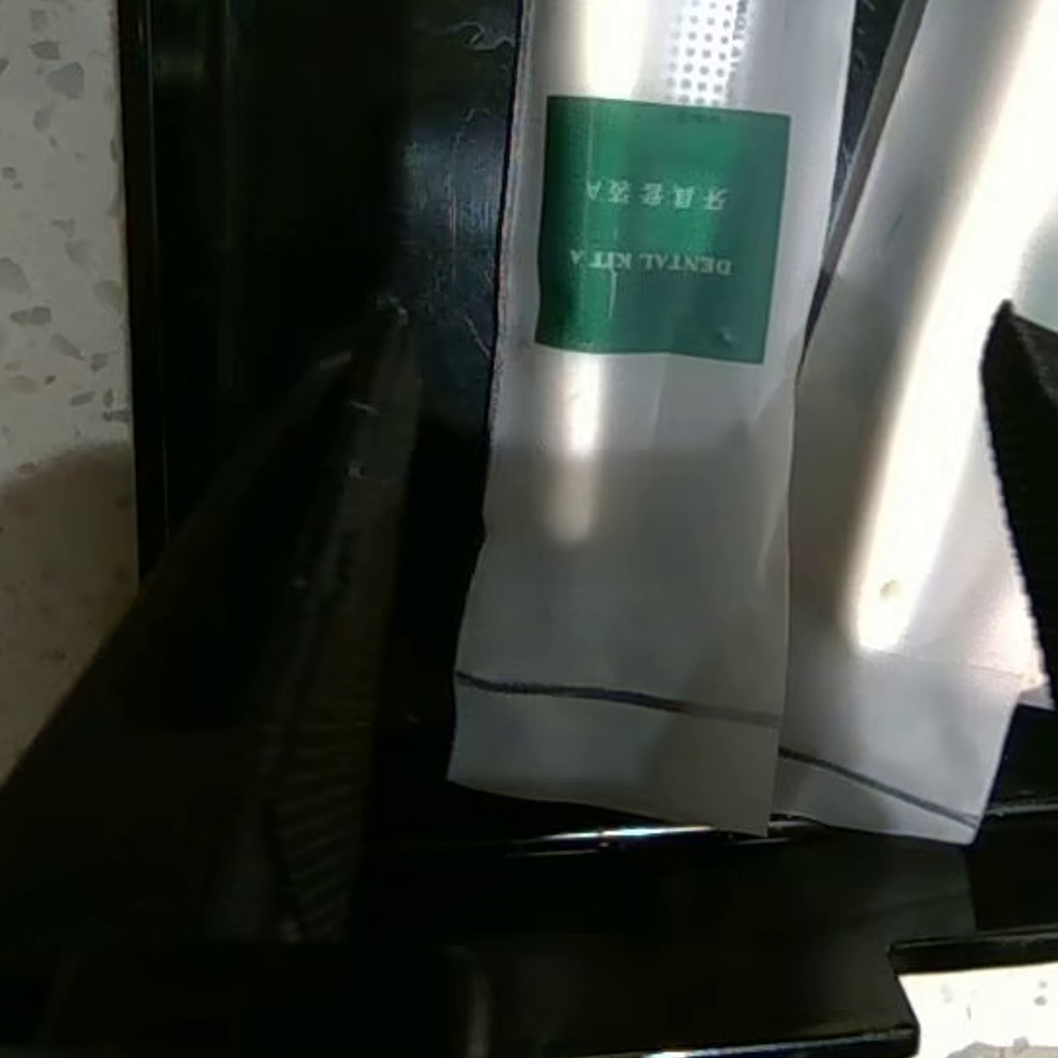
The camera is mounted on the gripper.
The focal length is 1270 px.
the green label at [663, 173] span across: 0.027 metres.
